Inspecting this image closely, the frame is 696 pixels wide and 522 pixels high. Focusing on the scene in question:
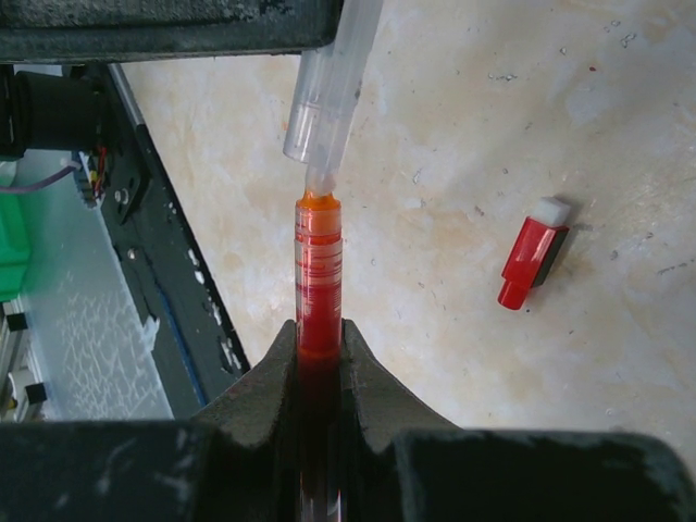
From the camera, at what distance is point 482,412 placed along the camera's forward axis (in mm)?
195

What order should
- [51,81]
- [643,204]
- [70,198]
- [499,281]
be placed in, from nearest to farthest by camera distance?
[643,204] < [499,281] < [51,81] < [70,198]

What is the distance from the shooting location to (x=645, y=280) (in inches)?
5.89

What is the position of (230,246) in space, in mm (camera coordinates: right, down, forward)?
(-79, -10, 312)

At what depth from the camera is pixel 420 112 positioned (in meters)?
0.199

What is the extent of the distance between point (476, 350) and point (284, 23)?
155 mm

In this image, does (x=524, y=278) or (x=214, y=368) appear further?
(x=214, y=368)

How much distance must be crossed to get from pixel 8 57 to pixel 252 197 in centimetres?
21.2

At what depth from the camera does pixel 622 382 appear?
0.517 feet

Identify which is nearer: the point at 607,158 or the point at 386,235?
the point at 607,158

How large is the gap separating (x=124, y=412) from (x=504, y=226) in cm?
43.7

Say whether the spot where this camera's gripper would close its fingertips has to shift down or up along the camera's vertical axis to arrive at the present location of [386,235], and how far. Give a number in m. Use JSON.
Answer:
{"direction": "up", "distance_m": 0.033}

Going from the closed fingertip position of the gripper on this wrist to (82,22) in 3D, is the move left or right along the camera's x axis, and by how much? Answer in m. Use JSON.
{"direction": "left", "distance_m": 0.036}

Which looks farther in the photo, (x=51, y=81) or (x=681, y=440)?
(x=51, y=81)

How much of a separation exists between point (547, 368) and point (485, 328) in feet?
0.089

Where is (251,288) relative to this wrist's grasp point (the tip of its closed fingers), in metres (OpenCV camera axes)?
(-0.054, -0.004, 0.152)

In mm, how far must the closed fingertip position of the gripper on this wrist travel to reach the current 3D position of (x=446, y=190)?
83

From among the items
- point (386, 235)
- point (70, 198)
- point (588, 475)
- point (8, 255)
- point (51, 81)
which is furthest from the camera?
point (8, 255)

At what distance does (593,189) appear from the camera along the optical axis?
15.7cm

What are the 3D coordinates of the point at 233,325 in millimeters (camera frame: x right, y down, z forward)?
(-79, 44, 321)

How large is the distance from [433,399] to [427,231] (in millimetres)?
76

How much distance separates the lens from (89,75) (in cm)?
41.9

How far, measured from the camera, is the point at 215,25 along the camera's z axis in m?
0.074

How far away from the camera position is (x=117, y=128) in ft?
1.289

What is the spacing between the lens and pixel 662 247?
0.477 feet

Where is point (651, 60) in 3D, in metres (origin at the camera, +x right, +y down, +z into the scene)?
(0.091, -0.060, 0.142)

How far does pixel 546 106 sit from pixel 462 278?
7.2 centimetres
